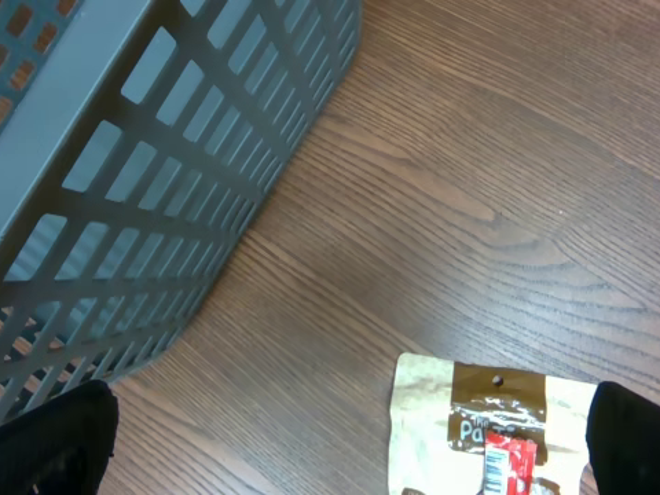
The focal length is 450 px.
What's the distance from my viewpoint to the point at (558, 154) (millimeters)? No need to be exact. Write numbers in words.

Three hundred fifty-seven millimetres.

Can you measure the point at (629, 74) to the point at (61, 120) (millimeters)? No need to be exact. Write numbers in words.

Four hundred seven millimetres.

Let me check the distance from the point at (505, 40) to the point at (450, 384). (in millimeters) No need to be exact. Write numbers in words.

Two hundred ninety millimetres.

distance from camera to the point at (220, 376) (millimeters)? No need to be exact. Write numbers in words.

Three hundred eighty-four millimetres.

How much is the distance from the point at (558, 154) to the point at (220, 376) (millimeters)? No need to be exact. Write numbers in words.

Three hundred thirty-eight millimetres.

